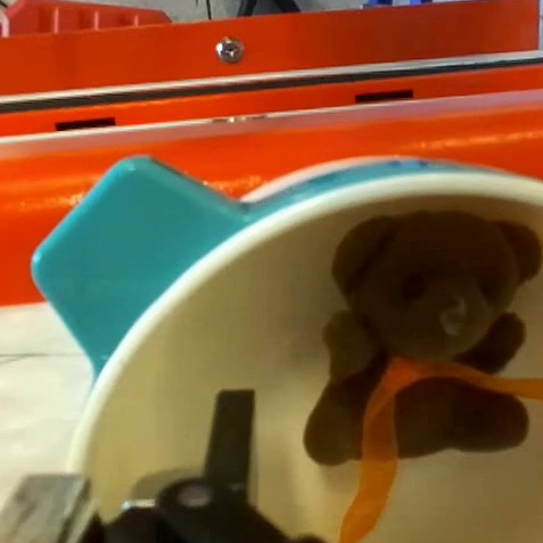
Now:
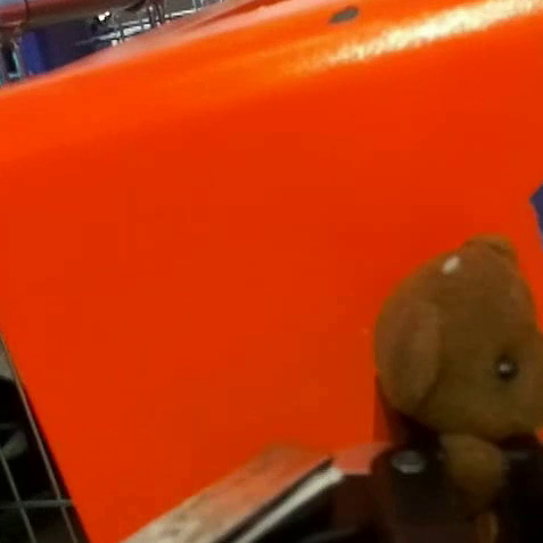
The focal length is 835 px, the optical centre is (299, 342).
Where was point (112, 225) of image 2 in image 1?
out of view
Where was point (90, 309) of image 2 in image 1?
out of view
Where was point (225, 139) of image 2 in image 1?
out of view
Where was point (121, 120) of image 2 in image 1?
out of view
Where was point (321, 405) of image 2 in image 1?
out of view
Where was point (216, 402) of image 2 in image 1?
out of view
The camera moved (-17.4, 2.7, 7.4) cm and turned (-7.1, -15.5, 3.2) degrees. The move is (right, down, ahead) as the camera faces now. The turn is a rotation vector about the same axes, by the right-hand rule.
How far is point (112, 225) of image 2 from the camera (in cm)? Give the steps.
Match in image 1: out of view, so can't triangulate
Estimated depth ≈ 18.4 cm
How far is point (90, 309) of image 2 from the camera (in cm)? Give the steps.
Match in image 1: out of view, so can't triangulate
Estimated depth ≈ 19.5 cm
